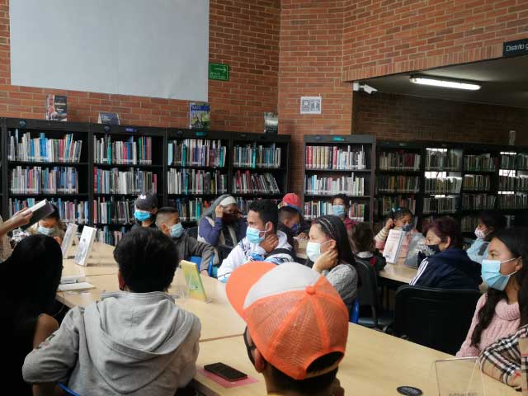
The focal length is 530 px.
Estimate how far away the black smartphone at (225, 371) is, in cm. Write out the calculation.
Opposite edges: (208, 364), (243, 380)
Real size across the line of sight ≈ 15.6 cm
Size in pixels = √((243 − 208)² + (380 − 364)²) = 38 px
Distance from the camera = focal length × real size / size in pixels = 530 × 15.6 / 38 = 217.6 cm
